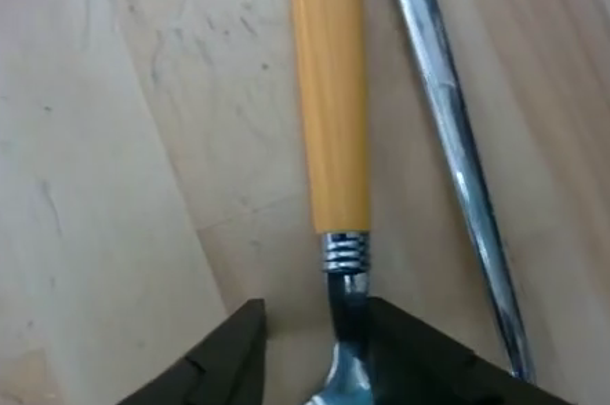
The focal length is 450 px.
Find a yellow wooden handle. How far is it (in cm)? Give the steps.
Pixel: (334, 33)
Edge pixels: (303, 110), (366, 107)
Span in pixels = √((366 − 303)² + (110 − 107)²) = 63 px
True span ≈ 1.4 cm
Depth = focal length × true span / span in pixels = 450 × 1.4 / 63 = 10.0 cm
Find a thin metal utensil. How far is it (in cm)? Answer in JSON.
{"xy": [421, 15], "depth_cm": 11.2}
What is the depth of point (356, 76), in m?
0.098
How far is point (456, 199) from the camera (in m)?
0.111
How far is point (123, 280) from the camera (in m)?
0.106
